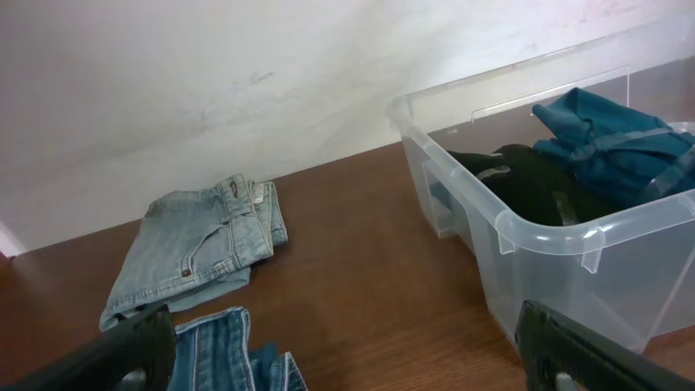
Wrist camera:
* **the black garment at pixel (x=539, y=190) offset left or right of the jaws (metres):** right 0.160
* **the teal garment at pixel (x=628, y=158) side relative to gripper (left/right):** right
* **lateral correction for the jeans at pixel (x=213, y=229) (metres):** left 0.180
* **forward fingertip travel left to the jeans at pixel (x=213, y=229) (metres):** 0.331
